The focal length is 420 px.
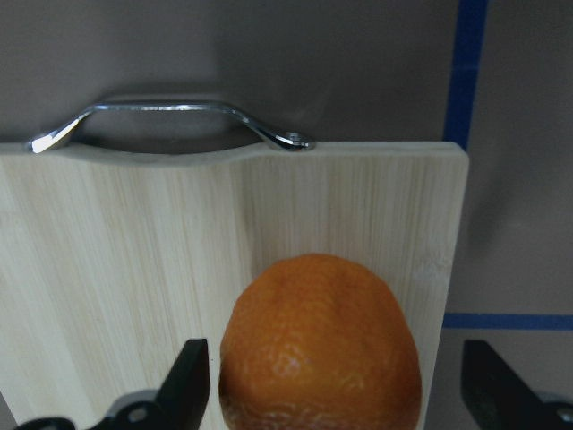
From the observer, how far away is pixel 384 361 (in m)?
0.13

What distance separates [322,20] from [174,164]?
0.08 metres

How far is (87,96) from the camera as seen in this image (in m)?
0.17

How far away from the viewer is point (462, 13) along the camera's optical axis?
5.73 inches

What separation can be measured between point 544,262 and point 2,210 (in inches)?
9.59

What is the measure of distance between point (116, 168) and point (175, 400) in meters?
0.10

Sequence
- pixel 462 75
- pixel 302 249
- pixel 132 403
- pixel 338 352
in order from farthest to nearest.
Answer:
pixel 302 249
pixel 462 75
pixel 338 352
pixel 132 403

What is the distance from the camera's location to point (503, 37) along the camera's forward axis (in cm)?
14.8

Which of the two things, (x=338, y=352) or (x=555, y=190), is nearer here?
(x=338, y=352)

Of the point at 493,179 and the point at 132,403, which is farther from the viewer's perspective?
the point at 493,179

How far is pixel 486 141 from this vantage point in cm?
16.5

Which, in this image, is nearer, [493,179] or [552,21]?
[552,21]

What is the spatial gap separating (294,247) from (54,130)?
0.11 metres

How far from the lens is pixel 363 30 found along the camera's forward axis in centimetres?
15.0

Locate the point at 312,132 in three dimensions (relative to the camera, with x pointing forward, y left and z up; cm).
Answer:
(16.8, -1.0, 3.4)

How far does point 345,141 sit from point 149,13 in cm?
8.8

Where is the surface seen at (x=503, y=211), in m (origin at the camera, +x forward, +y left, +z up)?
(0.179, -0.093, 0.002)

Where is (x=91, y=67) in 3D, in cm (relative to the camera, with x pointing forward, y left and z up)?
(16.4, 7.8, 5.9)

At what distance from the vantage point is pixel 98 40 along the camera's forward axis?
0.522 ft

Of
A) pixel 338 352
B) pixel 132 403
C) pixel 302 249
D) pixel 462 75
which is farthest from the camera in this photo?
pixel 302 249

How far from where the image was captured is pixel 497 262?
0.625 ft

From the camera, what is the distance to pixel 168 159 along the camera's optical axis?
6.73 inches
